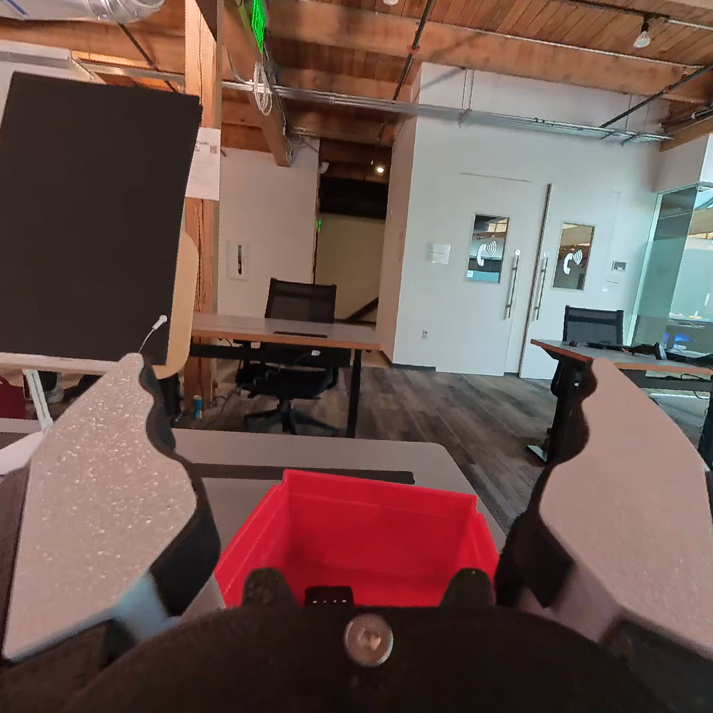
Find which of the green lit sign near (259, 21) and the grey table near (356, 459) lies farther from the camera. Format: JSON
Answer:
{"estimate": "green lit sign"}
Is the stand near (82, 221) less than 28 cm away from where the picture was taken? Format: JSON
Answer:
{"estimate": false}
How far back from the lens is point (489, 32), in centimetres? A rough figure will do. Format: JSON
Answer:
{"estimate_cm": 383}
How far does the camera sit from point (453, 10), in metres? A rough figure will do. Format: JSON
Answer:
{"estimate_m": 3.61}
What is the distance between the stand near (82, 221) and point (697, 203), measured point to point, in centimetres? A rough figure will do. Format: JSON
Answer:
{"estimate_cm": 585}
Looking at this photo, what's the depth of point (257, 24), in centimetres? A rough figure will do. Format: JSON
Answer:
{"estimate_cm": 316}
